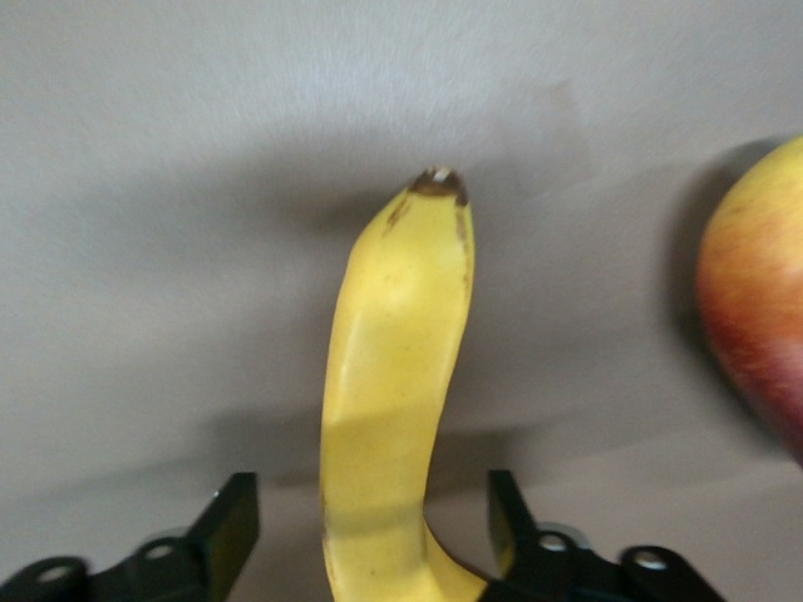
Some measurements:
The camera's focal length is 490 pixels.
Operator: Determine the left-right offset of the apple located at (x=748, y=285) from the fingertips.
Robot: 100 mm to the right or so.
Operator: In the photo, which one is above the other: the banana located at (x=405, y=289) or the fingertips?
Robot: The banana located at (x=405, y=289) appears above the fingertips in the photo.
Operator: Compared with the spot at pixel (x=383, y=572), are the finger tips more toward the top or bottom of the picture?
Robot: The finger tips are nearer the top of the picture than the spot at pixel (x=383, y=572).
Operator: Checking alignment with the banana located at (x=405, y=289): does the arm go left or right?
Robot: For the banana located at (x=405, y=289), it's right.
